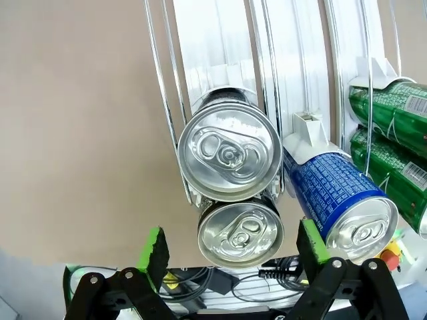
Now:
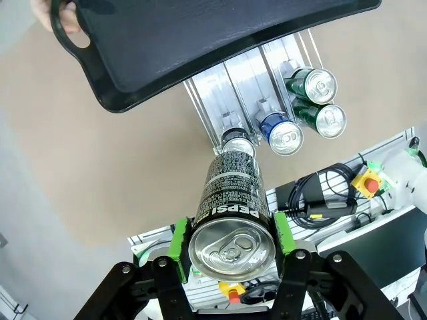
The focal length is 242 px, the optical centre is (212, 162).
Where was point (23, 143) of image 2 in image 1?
out of view
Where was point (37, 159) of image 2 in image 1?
out of view
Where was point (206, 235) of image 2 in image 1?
moved
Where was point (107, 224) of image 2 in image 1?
[22, 237]
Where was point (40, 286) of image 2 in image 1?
out of view
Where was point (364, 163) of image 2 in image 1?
hidden
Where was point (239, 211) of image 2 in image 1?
moved
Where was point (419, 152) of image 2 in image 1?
out of view
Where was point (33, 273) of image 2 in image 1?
out of view
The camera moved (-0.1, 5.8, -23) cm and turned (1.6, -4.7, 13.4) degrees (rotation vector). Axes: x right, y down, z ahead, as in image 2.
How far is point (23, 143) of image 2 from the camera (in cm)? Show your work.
Match in image 1: out of view, so can't triangulate
Depth ≈ 50.0 cm
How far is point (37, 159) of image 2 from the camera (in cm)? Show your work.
Match in image 1: out of view, so can't triangulate
Depth ≈ 51.5 cm
